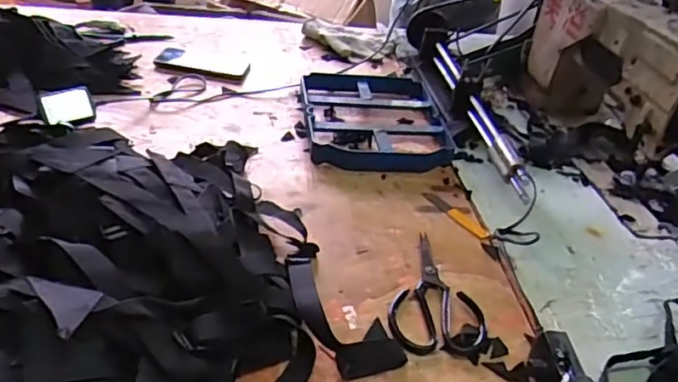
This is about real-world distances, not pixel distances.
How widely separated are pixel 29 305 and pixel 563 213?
0.66 meters

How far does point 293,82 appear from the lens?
1037 millimetres

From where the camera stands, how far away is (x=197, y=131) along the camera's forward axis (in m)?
0.87

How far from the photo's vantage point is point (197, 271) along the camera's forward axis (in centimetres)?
53.3

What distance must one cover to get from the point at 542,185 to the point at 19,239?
675 millimetres

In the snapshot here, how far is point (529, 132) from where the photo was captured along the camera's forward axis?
37.52 inches

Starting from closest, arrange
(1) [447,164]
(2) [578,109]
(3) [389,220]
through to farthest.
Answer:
(3) [389,220] < (1) [447,164] < (2) [578,109]

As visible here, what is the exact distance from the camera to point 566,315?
2.136 ft

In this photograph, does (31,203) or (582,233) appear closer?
(31,203)

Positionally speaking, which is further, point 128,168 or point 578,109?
point 578,109

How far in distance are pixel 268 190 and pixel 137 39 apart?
1.685 ft

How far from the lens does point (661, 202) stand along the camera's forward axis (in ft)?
2.77

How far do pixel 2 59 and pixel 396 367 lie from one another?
0.79 meters

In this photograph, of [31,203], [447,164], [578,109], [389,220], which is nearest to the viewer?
[31,203]

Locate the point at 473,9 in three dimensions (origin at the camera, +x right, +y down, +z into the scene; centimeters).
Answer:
(42.7, -57.6, 183.1)

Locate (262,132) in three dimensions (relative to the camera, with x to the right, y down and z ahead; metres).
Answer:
(-0.119, -0.092, 0.901)

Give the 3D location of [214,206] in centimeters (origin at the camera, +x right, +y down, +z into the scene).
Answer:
(-13.7, 1.7, 63.5)

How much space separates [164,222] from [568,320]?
447mm

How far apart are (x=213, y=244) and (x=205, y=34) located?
0.72 m

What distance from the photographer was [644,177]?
2.900 ft

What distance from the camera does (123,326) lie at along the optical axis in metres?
0.49

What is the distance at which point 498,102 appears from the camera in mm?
1060

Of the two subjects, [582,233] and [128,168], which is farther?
[582,233]
